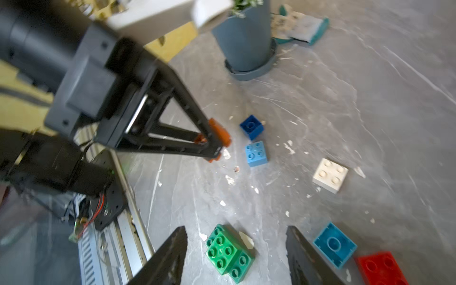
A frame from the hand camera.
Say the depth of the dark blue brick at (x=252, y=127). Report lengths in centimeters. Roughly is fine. Approximately 28 centimeters.
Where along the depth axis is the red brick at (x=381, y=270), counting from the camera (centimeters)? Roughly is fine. 16 centimeters.
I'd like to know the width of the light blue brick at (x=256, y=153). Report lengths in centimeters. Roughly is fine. Somewhere near 3 centimeters.
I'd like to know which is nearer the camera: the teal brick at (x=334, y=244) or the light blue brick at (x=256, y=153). The teal brick is the nearer one.
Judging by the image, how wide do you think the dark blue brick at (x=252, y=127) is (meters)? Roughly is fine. The dark blue brick at (x=252, y=127): about 0.03 meters.
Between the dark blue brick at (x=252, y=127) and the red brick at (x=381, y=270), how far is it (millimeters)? That's roughly 220 millimeters.
